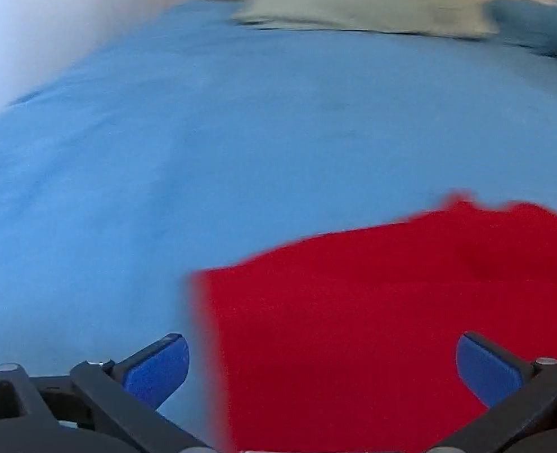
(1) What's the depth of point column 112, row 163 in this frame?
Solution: It's about 37.5 centimeters away.
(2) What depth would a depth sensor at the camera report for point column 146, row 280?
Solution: I'd estimate 25.4 centimeters.
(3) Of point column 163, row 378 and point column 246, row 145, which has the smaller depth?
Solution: Point column 163, row 378.
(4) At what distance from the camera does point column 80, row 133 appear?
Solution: Roughly 42.6 centimeters.
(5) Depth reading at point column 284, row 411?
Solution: It's about 18.3 centimeters away.
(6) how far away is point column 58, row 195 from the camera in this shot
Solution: Roughly 33.1 centimeters from the viewpoint.
